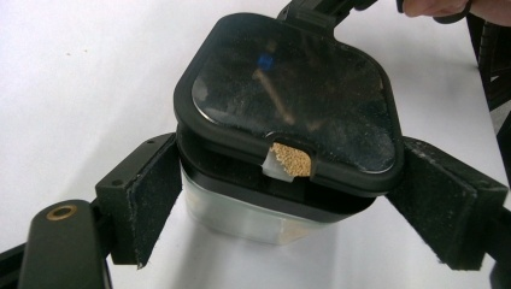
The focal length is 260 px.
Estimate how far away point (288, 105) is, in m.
0.079
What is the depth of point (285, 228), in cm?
12.4
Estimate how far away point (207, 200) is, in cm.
9.7
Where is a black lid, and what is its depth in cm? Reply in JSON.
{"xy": [279, 86], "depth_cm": 8.2}
